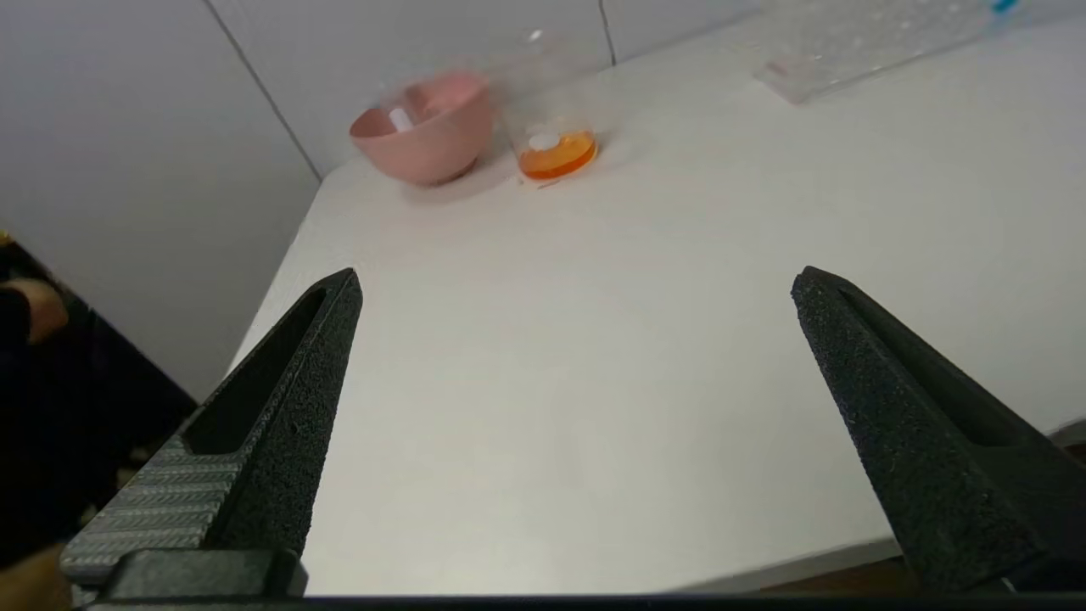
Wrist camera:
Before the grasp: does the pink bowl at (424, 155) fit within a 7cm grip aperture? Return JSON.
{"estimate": false}
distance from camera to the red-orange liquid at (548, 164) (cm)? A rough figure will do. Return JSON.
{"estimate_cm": 49}
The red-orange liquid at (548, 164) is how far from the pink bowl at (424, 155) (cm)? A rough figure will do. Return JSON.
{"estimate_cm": 12}
